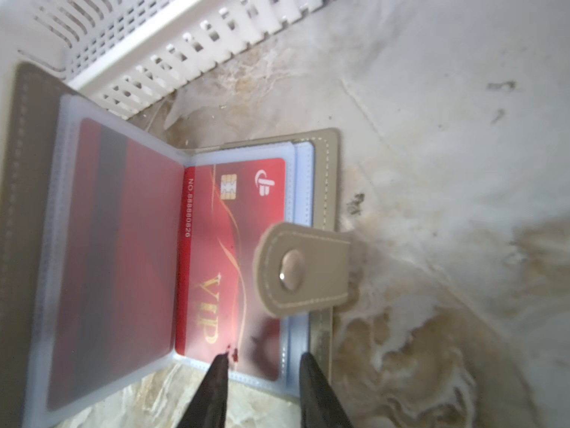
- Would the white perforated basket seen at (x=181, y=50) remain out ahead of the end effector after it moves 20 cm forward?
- no
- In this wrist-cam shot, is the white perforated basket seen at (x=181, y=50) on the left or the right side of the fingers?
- left
